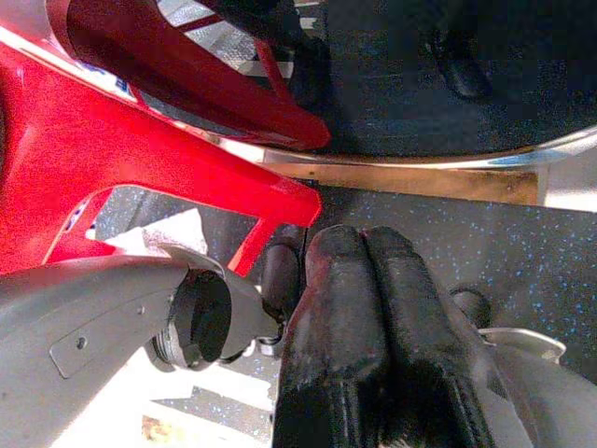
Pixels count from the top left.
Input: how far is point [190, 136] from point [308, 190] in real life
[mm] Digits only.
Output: 265
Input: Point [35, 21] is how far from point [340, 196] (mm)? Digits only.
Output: 451
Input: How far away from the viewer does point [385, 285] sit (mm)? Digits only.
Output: 67
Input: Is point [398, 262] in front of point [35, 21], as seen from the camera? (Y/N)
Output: Y.
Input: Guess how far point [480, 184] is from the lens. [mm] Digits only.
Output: 627
